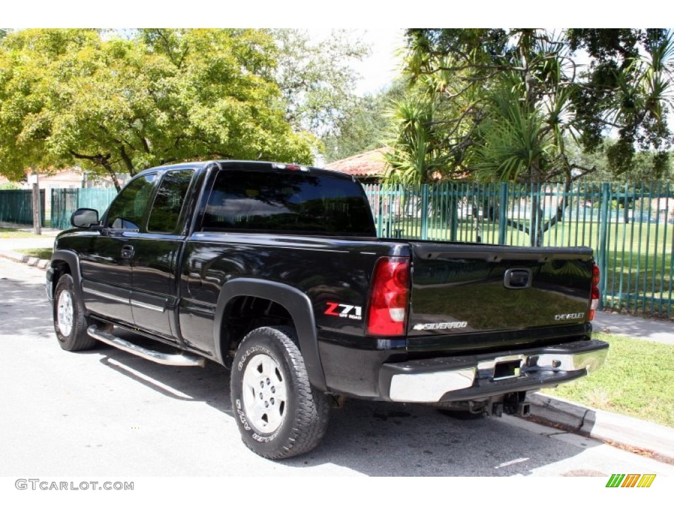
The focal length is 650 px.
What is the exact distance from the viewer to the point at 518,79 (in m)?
11.8

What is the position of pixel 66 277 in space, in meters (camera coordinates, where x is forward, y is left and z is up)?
(6.86, 2.84, -0.27)

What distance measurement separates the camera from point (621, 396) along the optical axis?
210 inches

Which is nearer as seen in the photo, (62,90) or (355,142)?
(62,90)

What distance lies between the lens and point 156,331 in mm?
5301

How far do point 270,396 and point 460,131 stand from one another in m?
10.4

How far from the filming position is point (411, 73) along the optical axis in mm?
12547

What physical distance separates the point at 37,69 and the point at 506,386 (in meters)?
14.1

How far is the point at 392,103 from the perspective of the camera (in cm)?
1354

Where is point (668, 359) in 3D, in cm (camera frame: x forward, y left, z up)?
(678, -344, -111)

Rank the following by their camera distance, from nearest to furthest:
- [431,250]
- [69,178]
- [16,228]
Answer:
[431,250] → [16,228] → [69,178]

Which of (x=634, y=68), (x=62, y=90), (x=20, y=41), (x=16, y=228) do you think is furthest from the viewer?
(x=16, y=228)

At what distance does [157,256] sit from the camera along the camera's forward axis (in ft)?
17.1

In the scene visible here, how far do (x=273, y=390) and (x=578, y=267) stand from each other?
2.17m

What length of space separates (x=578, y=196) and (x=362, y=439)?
22.9 feet

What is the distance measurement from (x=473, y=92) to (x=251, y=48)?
6065 millimetres

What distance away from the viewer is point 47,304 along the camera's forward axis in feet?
33.2

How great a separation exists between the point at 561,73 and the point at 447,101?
3232 mm

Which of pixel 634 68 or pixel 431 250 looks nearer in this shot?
pixel 431 250

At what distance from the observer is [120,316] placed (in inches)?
230

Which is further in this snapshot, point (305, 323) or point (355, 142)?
point (355, 142)

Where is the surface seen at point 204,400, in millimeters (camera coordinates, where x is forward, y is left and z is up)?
(5387, 1094, -1224)

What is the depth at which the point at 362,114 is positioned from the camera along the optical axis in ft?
138
